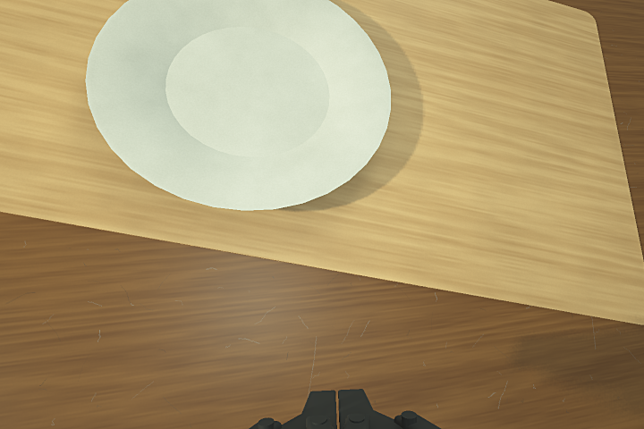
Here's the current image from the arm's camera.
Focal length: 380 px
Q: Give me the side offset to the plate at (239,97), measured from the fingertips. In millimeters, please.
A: About 61 mm to the left.
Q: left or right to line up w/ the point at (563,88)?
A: That's right.
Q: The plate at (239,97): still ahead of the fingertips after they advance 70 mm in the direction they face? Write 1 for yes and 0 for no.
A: 1
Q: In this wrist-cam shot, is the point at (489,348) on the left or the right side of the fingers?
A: The point at (489,348)? right.
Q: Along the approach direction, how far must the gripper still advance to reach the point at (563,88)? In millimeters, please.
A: 174 mm more.
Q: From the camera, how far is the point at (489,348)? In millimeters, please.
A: The depth is 221 mm.
